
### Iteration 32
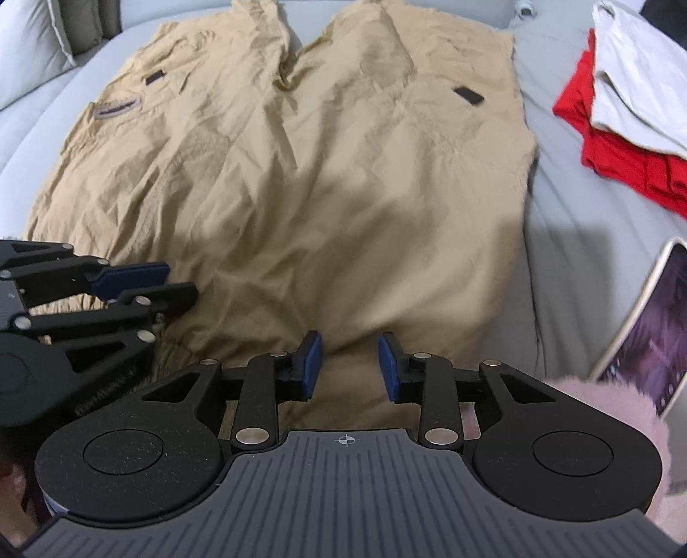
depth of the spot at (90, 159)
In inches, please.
11 in.

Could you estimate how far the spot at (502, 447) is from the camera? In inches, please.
2 in.


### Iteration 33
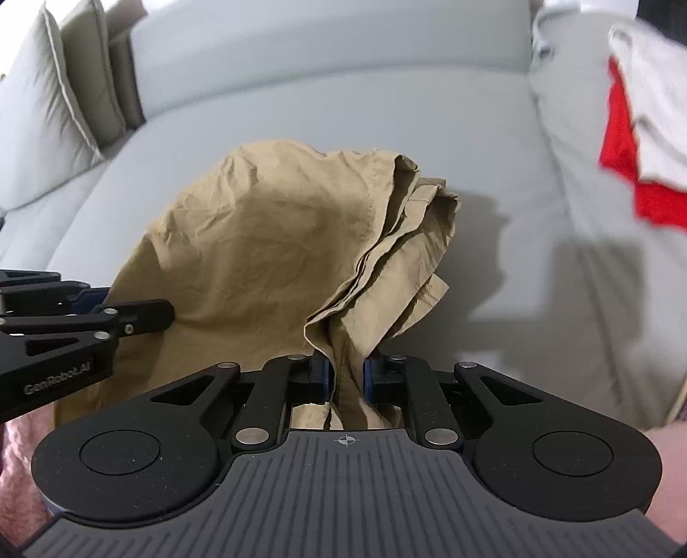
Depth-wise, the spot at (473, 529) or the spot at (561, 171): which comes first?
The spot at (473, 529).

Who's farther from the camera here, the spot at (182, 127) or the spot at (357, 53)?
The spot at (182, 127).

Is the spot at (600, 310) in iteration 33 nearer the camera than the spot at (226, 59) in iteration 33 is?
Yes.

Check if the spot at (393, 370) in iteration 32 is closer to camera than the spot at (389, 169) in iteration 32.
Yes.

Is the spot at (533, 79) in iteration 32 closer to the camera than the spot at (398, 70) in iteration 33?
Yes.

